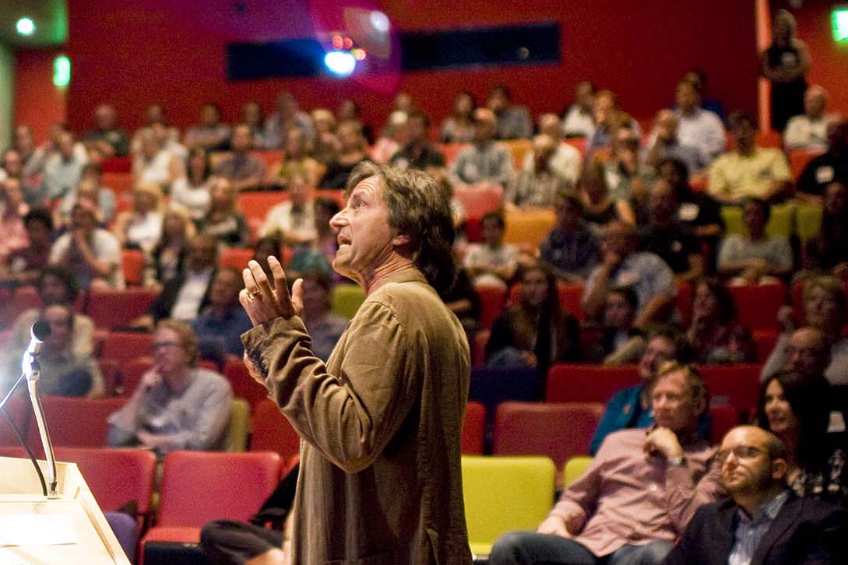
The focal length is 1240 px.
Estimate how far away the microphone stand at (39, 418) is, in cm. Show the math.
Endpoints: (37, 323), (47, 497)
Actual size ≈ 28.6 cm
Apparent size = √((47 - 37)² + (497 - 323)²) = 174 px
Distance from the camera = focal length × actual size / apparent size = 1240 × 28.6 / 174 = 203.8 cm
